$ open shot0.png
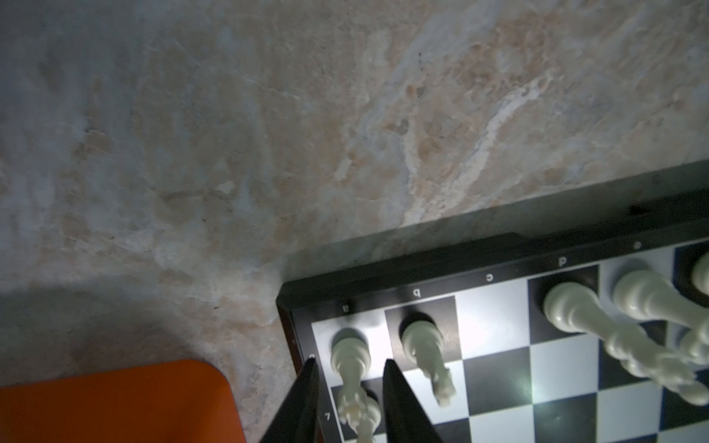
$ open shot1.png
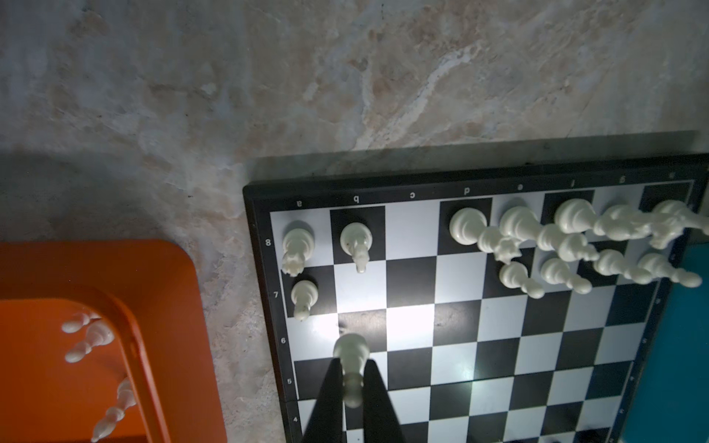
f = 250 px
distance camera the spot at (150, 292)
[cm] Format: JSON {"result_cm": 12.3}
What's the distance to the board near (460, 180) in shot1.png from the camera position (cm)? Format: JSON {"result_cm": 14.0}
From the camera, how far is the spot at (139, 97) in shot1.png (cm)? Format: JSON {"result_cm": 13.3}
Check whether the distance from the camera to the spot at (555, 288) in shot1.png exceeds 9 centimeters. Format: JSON {"result": true}
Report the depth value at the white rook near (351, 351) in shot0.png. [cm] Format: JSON {"result_cm": 10.8}
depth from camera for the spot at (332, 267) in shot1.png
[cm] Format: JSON {"result_cm": 15.0}
